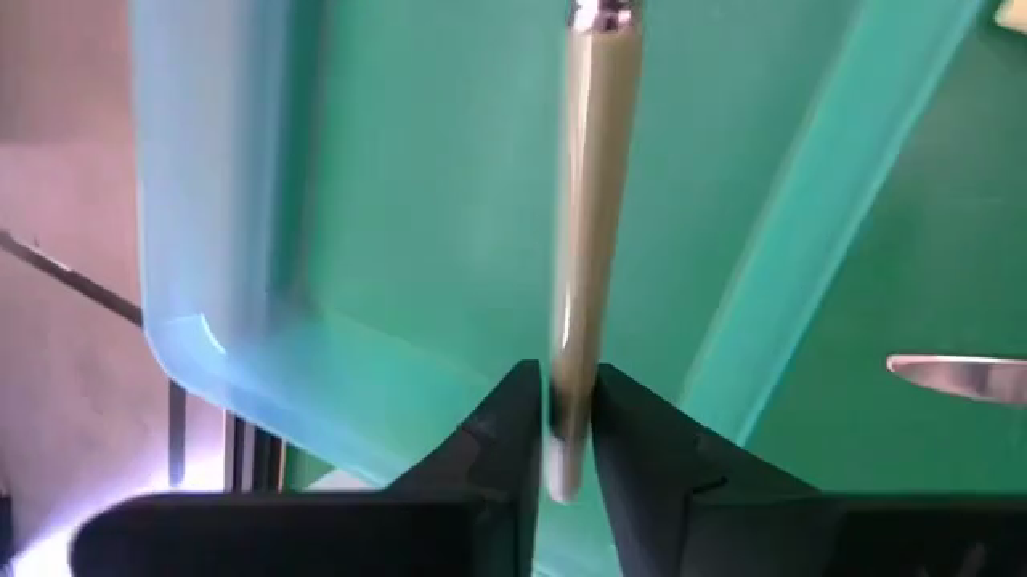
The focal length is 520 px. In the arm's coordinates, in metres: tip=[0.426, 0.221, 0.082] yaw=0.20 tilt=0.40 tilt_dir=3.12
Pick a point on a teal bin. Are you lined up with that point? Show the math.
Teal bin: pixel (347, 135)
Going straight down, the gripper lands at: (633, 297)
Error right in the image ~ -0.109 m
Error up in the image ~ 0.054 m
Image right, in the arm's axes = (cos(yaw), sin(yaw)) = (cos(0.20), sin(0.20)) = (0.980, 0.199)
Image up, in the arm's axes = (-sin(yaw), cos(yaw)) = (-0.199, 0.980)
Move = error right * image right + error up * image up = -0.109 * (0.980, 0.199) + 0.054 * (-0.199, 0.980) = (-0.118, 0.031) m
Target = tip + move = (0.426, 0.221) + (-0.118, 0.031) = (0.308, 0.252) m
Length of the move = sqrt((-0.118)**2 + 0.031**2) = 0.122 m
Lined up (within 0.02 m)? 0.122 >= 0.02, so no
